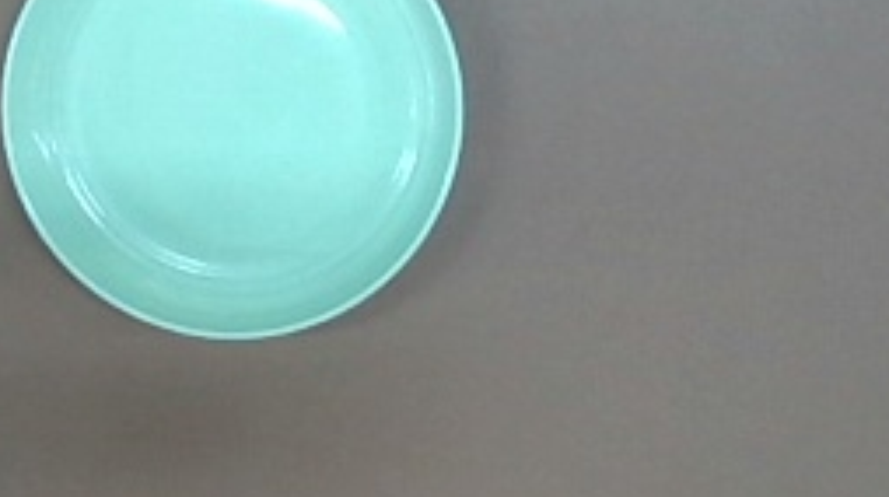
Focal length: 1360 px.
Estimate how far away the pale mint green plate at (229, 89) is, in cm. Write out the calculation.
Physical size ~ 19.6 cm
Edges: (5, 108), (460, 108)
Size in the image = 460 - 5 = 455 px
Depth = focal length * physical size / size in the image = 1360 * 19.6 / 455 = 58.6 cm
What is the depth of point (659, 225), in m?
0.609
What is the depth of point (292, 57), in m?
0.599
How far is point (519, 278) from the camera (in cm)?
61.4
